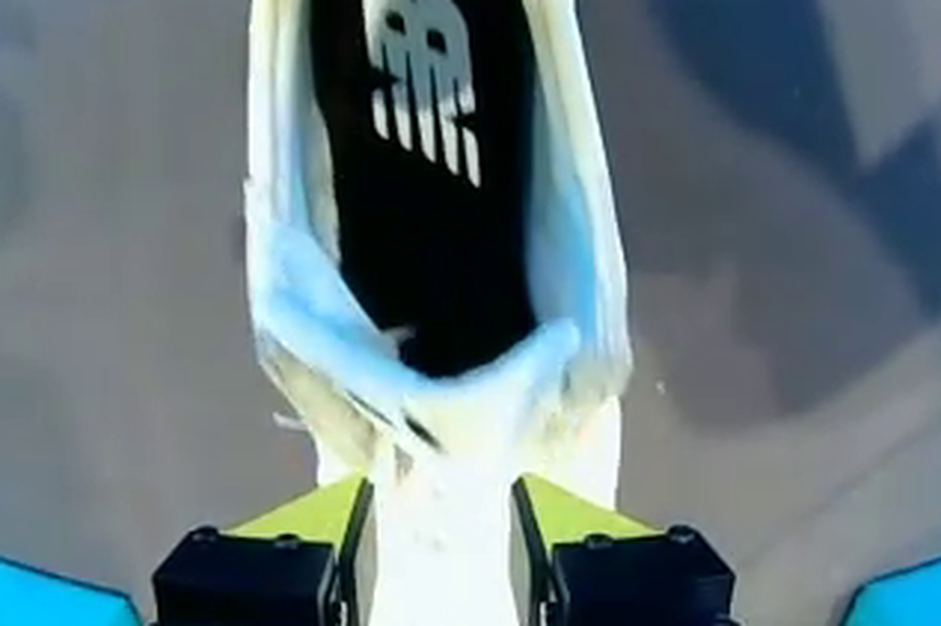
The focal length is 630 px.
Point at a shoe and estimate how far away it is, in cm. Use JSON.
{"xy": [434, 250], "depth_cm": 18.8}
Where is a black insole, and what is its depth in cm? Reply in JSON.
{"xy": [423, 31], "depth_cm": 16.8}
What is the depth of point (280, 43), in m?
0.136
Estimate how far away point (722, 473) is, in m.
0.238
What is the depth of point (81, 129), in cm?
22.4
